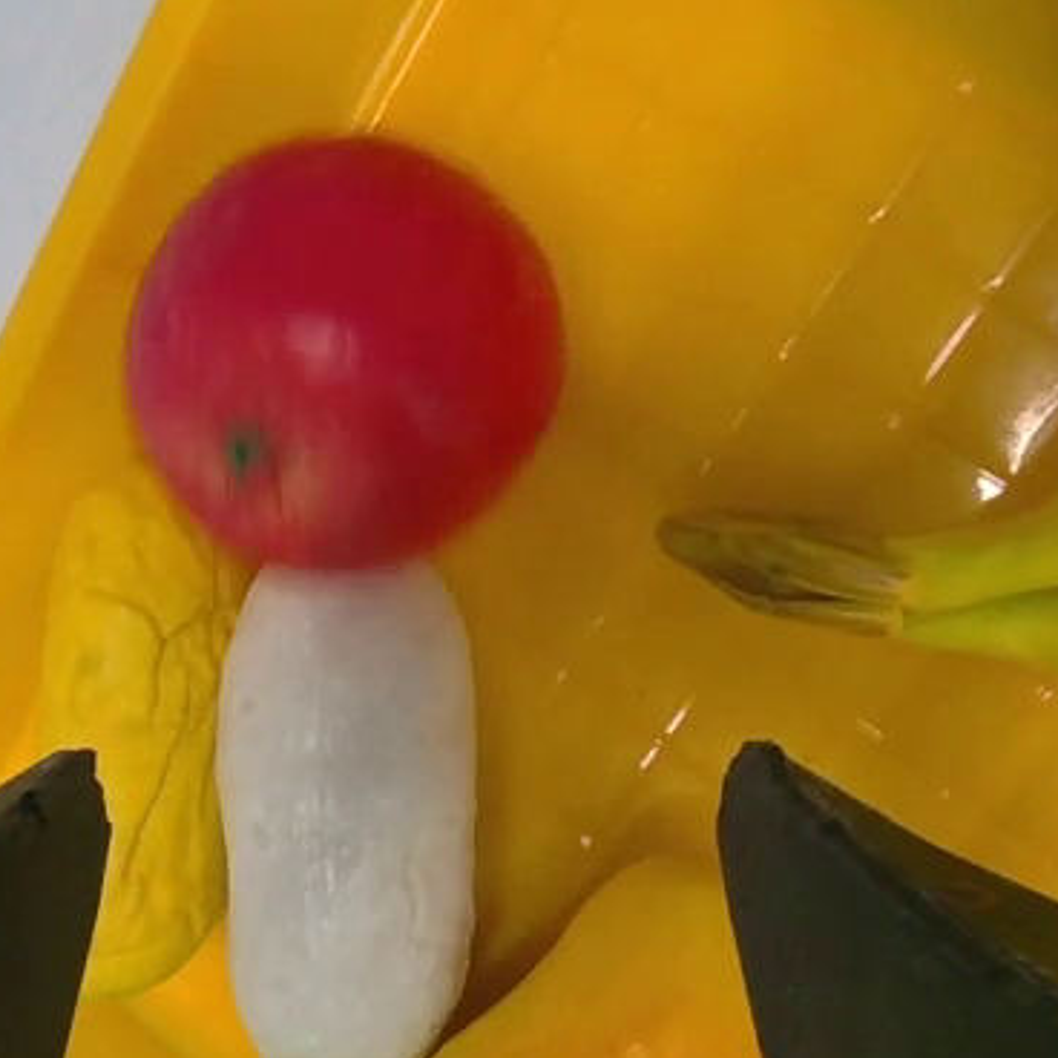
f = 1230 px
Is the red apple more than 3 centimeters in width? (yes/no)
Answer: Yes.
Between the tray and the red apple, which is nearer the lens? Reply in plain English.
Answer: The red apple.
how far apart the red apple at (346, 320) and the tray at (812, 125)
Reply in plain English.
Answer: Somewhere around 10.7 centimeters.
